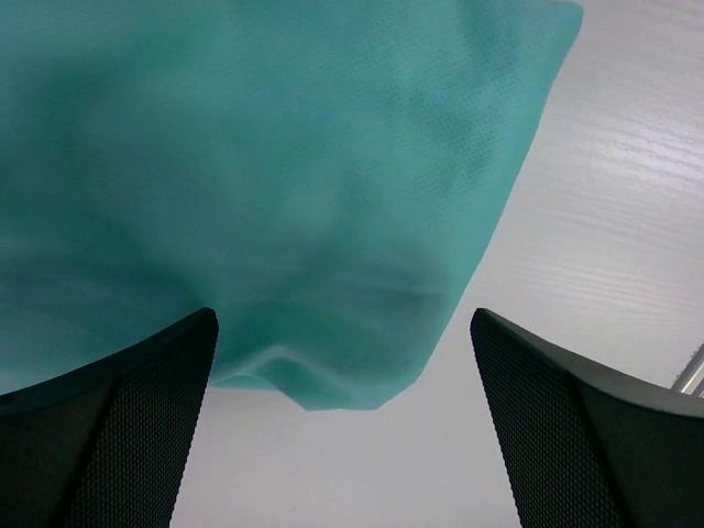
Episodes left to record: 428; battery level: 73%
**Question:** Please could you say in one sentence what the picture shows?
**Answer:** The picture shows a teal cloth on a whitish surface, seen from between two black gripper fingers.

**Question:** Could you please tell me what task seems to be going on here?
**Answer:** Handling or folding a cloth

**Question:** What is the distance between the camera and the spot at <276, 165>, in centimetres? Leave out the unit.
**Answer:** 13.1

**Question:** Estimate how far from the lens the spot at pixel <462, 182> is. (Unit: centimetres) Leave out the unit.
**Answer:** 14.3

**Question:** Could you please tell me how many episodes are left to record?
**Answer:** There are 428 episodes left to record.

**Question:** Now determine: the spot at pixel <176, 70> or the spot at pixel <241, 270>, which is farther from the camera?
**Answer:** spot at pixel <241, 270>

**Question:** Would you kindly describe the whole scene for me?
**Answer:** A piece of teal fabric lies slightly rumpled on a pale, glossy surface. Two dark, textured gripper fingers reach in from the lower left and lower right. Part of a shiny, metallic-looking object is just visible at the right edge.

